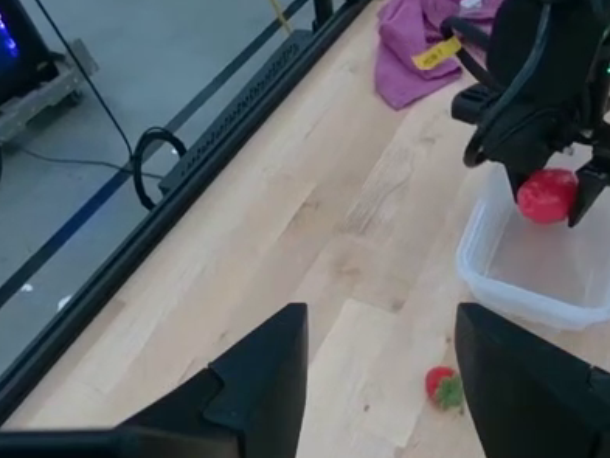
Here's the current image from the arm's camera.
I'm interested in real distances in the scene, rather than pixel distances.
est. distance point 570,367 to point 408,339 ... 33.6 cm
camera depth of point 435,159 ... 52.0 cm
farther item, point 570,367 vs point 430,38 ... point 430,38
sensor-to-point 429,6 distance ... 67.0 cm
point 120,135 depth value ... 216.1 cm
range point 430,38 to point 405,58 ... 6.1 cm
